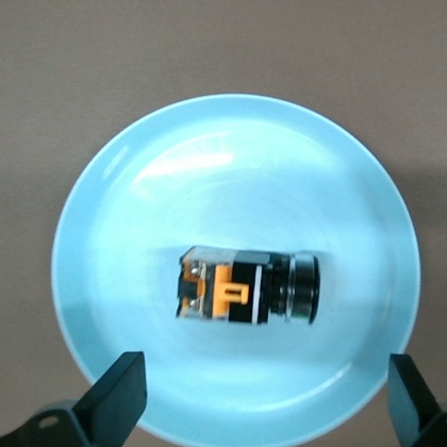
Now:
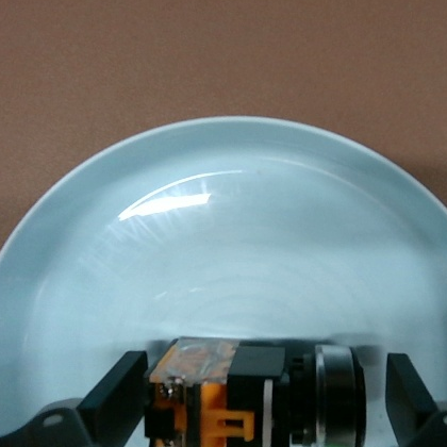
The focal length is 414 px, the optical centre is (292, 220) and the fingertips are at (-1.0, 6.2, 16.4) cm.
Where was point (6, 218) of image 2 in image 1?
[80, 155]
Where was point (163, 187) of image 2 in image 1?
[192, 139]
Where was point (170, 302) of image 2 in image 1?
[192, 220]
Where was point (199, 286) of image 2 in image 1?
[213, 211]
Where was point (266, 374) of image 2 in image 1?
[258, 262]
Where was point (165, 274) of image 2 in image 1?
[189, 200]
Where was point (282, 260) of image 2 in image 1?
[272, 197]
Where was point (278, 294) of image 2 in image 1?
[267, 220]
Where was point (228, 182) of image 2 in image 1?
[238, 140]
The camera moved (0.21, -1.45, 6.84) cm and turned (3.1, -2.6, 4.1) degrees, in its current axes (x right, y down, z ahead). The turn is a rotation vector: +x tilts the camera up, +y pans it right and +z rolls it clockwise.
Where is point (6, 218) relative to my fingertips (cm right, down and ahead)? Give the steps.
Same point in image 1: (80, 155)
Lens distortion: small
With the camera's turn undone = (80, 155) rotated by (-3.1, 2.6, -4.1) degrees = (101, 193)
Shift in x = 101 - 6 = 95 px
Pixels from centre = 101 - 292 = -191 px
Depth = (focal length * move right - pixels from centre * move ahead) / shift = (414 * 0.21 - (-191) * 6.84) / 95 = (86.94 - (-1306.44)) / 95 = 1393.38 / 95 = 14.7 cm
Right of the camera = (x - centre x) * depth / focal length = (6 - 292) * 14.7 / 414 = -10.2 cm
Down from the camera = (y - centre y) * depth / focal length = (218 - 220) * 14.7 / 414 = -0.1 cm
From the fingertips = (right, down, depth) - fingertips = (-10.2, -0.1, 14.7) - (-1.0, 6.2, 16.4) = (-9.2, -6.3, -1.7) cm
Between the fingers? no
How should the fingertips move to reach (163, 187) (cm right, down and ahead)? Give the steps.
Same point in image 1: (192, 139)
Lens distortion: small
With the camera's turn undone = (192, 139) rotated by (-3.1, 2.6, -4.1) degrees = (208, 169)
Shift in x = 208 - 163 = 45 px
Pixels from centre = 208 - 292 = -84 px
Depth = (focal length * move right - pixels from centre * move ahead) / shift = (414 * 0.21 - (-84) * 6.84) / 45 = (86.94 - (-574.56)) / 45 = 661.5 / 45 = 14.7 cm
Right of the camera = (x - centre x) * depth / focal length = (163 - 292) * 14.7 / 414 = -4.6 cm
Down from the camera = (y - centre y) * depth / focal length = (187 - 220) * 14.7 / 414 = -1.2 cm
From the fingertips = (right, down, depth) - fingertips = (-4.6, -1.2, 14.7) - (-1.0, 6.2, 16.4) = (-3.6, -7.4, -1.7) cm
Between the fingers? no
